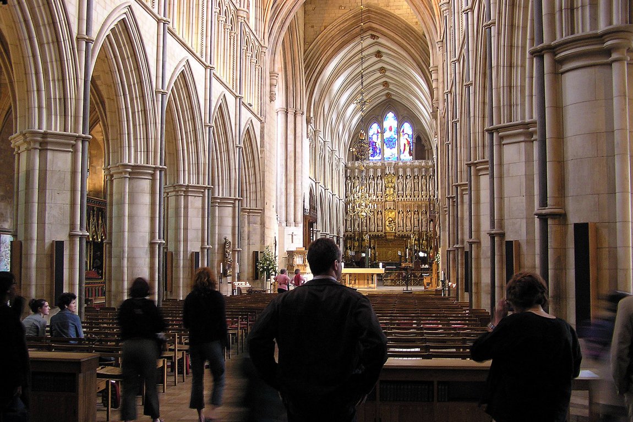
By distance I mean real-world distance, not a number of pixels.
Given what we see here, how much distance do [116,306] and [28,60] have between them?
20.7 feet

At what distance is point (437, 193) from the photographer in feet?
154

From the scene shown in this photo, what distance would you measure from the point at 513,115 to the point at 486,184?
2.96 m

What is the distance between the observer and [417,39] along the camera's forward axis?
36.7 meters

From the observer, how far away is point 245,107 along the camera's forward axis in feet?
81.1

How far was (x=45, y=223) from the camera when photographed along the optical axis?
11.6 metres

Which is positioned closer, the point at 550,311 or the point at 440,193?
the point at 550,311

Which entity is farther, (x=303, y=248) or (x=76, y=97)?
(x=303, y=248)

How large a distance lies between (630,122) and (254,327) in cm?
605

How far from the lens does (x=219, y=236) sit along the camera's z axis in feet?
74.8

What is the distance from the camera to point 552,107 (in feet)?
24.8

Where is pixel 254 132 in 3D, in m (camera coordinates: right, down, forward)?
(-2.65, -3.32, 26.27)

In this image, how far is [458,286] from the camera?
19.5 m

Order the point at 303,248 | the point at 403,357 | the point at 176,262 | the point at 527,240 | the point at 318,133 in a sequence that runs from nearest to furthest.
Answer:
1. the point at 403,357
2. the point at 527,240
3. the point at 176,262
4. the point at 303,248
5. the point at 318,133

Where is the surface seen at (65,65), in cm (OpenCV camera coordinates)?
(-480, -279, 1185)

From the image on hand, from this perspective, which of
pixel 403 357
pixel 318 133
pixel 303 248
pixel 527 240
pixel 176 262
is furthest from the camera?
pixel 318 133

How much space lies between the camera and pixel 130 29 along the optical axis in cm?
1496

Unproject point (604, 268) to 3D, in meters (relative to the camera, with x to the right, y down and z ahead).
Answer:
(3.23, 0.65, 6.94)

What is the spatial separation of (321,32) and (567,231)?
31331 millimetres

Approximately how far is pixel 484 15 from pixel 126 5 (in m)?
8.27

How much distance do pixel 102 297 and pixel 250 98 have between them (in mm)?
10047

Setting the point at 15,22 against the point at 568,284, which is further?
the point at 15,22

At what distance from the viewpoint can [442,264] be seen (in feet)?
98.8
